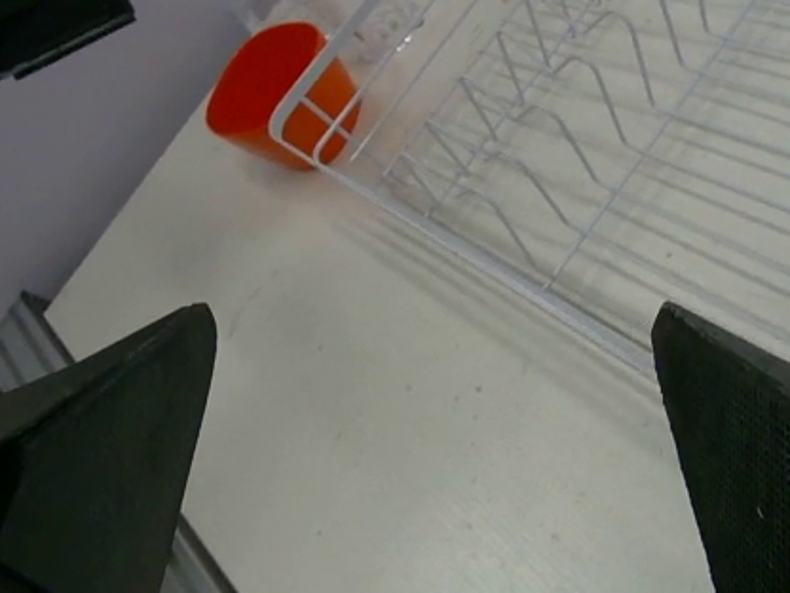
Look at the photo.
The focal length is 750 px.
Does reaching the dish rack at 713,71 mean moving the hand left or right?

I'm going with right.

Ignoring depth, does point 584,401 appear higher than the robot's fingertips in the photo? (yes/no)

No.

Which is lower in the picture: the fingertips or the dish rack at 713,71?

The fingertips are lower in the picture.

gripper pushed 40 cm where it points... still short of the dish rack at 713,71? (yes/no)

no

